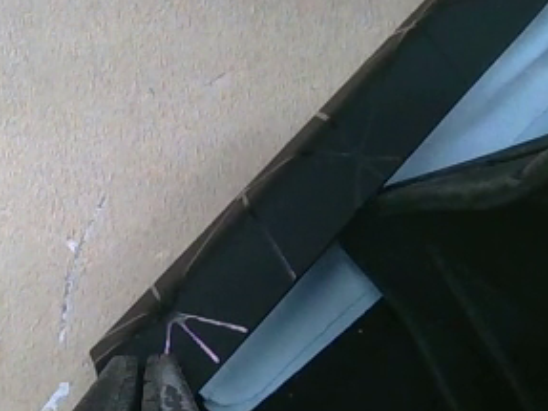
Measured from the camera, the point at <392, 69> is 0.170m away.
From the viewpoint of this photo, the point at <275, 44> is 0.192m away.
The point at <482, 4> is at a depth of 0.176m.
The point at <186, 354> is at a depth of 0.151m.
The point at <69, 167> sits 0.176m from the camera.
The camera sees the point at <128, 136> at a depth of 0.180m.
